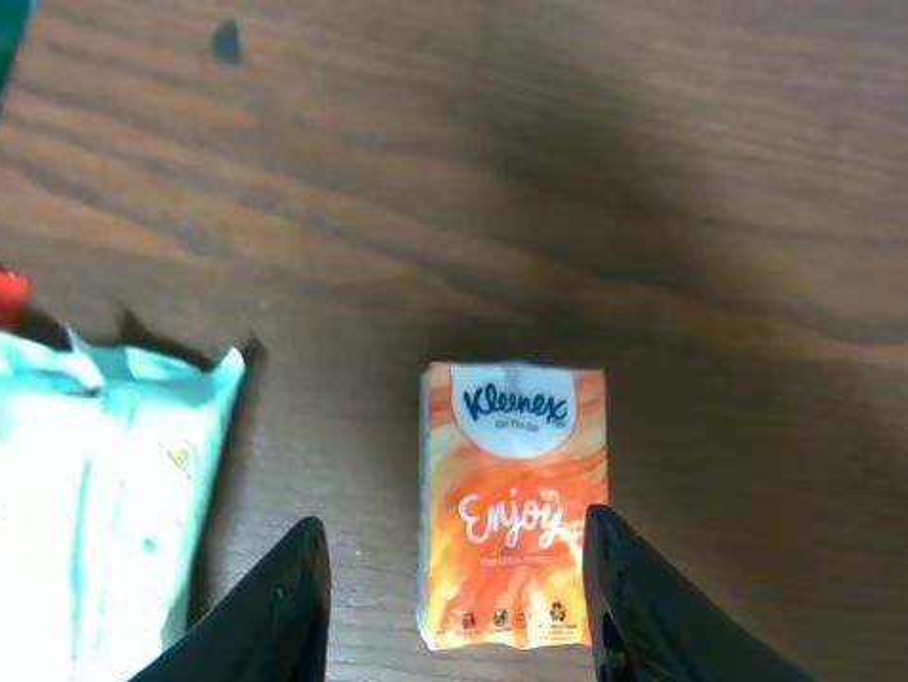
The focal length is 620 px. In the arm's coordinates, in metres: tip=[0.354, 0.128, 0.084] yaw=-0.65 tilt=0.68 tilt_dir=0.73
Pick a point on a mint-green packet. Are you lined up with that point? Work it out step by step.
Mint-green packet: at (48, 498)
Where the gripper would land if it went straight down: (394, 528)
Offset right in the picture: about -0.086 m
Offset up in the picture: about 0.009 m
Picture right, in the arm's axes = (cos(yaw), sin(yaw)) = (cos(-0.65), sin(-0.65)) = (0.796, -0.605)
Picture up, in the arm's axes = (-sin(yaw), cos(yaw)) = (0.605, 0.796)
Move = offset right * picture right + offset up * picture up = -0.086 * (0.796, -0.605) + 0.009 * (0.605, 0.796) = (-0.063, 0.059) m
Goal = tip + move = (0.354, 0.128) + (-0.063, 0.059) = (0.291, 0.187) m
Length of the move = sqrt((-0.063)^2 + 0.059^2) = 0.086 m
Lined up (within 0.02 m)? 0.086 >= 0.02, so no
